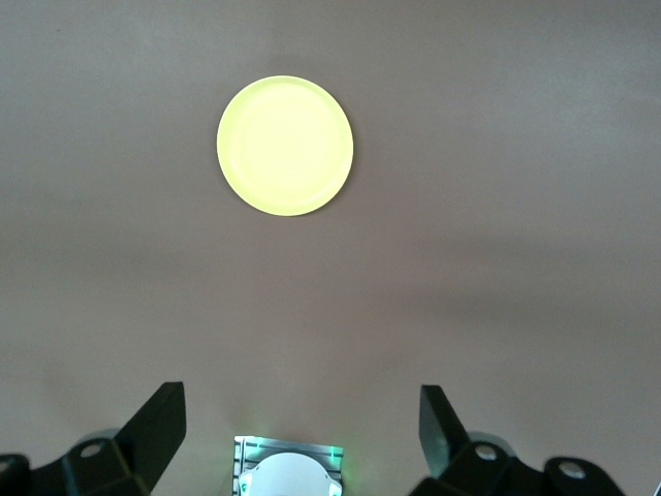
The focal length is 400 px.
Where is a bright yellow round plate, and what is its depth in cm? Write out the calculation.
Location: (285, 142)
Endpoints: (285, 75), (285, 215)
Size in the image = 215 - 75 = 140 px
Physical size ≈ 18.6 cm
Depth = focal length · physical size / size in the image = 400 · 18.6 / 140 = 53.1 cm
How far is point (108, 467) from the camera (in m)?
0.10
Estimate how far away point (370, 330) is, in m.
0.64
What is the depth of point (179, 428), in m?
0.14
